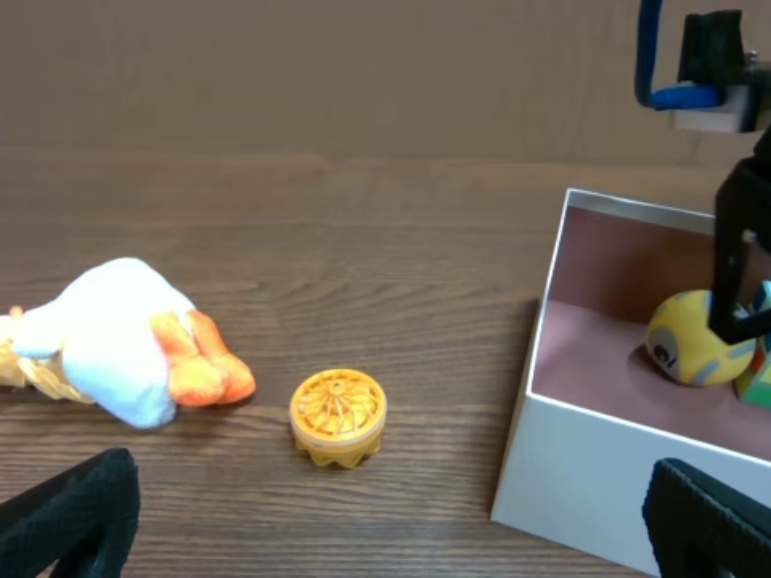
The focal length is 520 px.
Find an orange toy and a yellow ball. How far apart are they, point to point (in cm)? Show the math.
Orange toy: pixel (338, 403), depth ≈ 27.7 cm
Yellow ball: pixel (702, 362), depth ≈ 30.3 cm
Offset in the image plane ≈ 21.1 cm
Depth offset = 30.3 - 27.7 = 2.6 cm
Straight-line distance = √(offset in the image plane² + depth offset²) = √(21.1² + 2.6²) = 21.3 cm
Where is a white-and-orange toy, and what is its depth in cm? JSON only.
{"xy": [116, 347], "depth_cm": 25.4}
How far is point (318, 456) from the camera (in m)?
0.265
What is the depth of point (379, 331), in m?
0.361
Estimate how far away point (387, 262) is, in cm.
42.8
